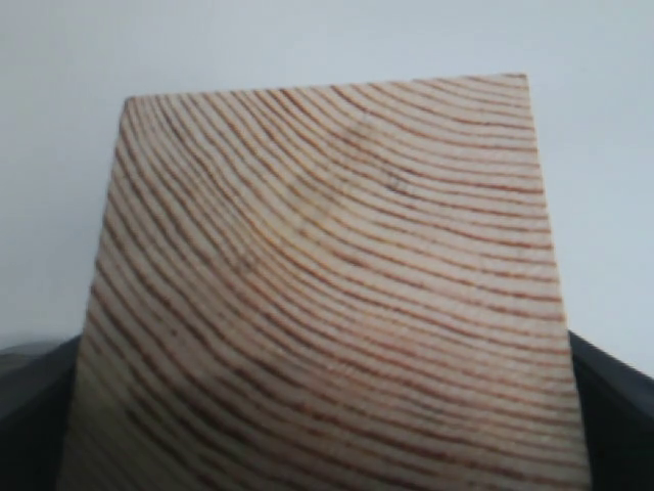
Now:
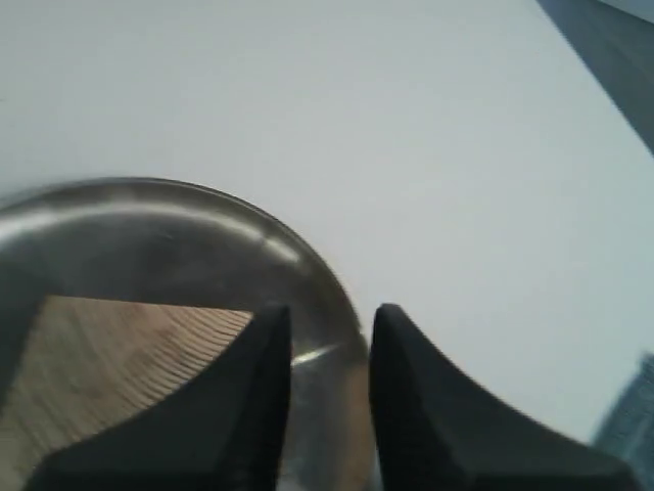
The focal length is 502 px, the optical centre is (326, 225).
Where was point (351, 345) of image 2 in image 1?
out of view
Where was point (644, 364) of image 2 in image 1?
out of view
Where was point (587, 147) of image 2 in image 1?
out of view
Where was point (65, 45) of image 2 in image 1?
out of view
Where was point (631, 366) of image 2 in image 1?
out of view
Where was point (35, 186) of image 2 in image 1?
out of view
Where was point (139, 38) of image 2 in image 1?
[61, 156]
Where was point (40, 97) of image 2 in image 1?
out of view
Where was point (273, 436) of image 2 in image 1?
on the gripper
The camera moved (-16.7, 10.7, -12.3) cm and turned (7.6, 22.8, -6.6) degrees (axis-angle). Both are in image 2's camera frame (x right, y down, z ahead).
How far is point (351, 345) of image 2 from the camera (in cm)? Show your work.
Match in image 1: out of view, so can't triangulate
Estimated depth ≈ 29.9 cm
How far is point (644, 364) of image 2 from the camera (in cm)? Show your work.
Match in image 1: out of view, so can't triangulate
Estimated depth ≈ 36.8 cm
